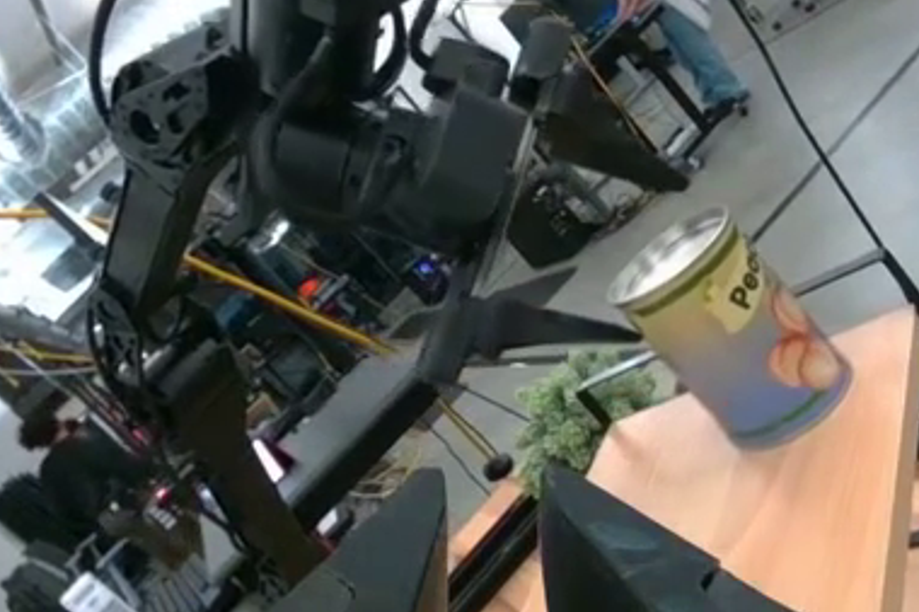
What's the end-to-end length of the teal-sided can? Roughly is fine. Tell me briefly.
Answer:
About 111 mm, I think.
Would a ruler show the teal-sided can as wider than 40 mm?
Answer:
Yes.
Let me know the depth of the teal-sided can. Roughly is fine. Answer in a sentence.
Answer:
It's about 331 mm away.
